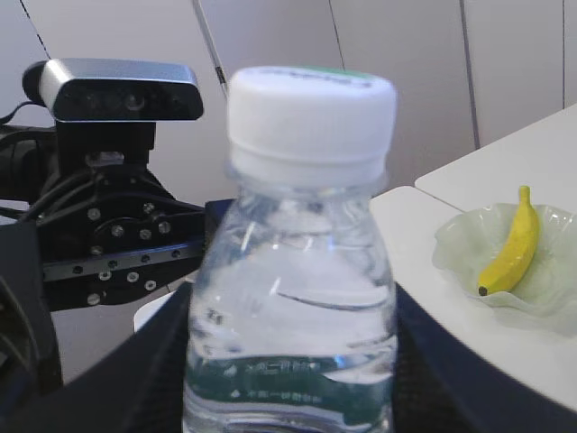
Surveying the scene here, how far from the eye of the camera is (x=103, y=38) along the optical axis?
3.738 ft

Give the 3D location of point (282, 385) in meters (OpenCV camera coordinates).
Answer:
(-0.001, 0.035, 0.083)

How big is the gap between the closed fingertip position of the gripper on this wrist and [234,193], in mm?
1266

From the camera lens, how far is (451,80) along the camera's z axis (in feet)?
4.989

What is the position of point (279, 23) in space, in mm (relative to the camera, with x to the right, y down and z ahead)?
(-30, -500, 1270)

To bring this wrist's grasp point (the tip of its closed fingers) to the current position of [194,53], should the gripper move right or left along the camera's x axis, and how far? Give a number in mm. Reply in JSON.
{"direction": "left", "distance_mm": 257}

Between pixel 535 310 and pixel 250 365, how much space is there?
0.585 m

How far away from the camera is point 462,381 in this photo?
72mm

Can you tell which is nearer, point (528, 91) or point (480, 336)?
point (480, 336)

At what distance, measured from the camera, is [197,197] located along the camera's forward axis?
1351 mm

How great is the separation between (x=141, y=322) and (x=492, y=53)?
1.286 metres

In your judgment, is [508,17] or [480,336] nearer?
[480,336]

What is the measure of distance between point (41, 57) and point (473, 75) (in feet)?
4.319

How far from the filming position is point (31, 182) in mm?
278

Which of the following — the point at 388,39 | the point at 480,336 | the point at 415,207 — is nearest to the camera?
the point at 480,336

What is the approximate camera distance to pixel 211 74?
122.3cm

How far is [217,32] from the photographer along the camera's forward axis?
1.192 meters

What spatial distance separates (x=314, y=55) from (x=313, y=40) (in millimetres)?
44

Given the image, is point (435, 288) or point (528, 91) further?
point (528, 91)

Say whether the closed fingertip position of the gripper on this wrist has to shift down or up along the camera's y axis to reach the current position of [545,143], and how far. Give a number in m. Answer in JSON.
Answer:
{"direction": "up", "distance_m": 0.142}

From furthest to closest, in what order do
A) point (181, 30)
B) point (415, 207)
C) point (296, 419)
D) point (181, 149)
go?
point (181, 149)
point (181, 30)
point (415, 207)
point (296, 419)

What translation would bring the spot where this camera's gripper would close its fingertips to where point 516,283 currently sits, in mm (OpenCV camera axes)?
(306, 89, 481)

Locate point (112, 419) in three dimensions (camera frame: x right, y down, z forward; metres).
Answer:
(-0.025, 0.031, 0.062)

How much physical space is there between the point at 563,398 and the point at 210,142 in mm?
1046

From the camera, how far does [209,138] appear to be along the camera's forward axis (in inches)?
50.78

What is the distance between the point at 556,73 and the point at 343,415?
1.408 metres

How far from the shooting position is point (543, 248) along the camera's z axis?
664mm
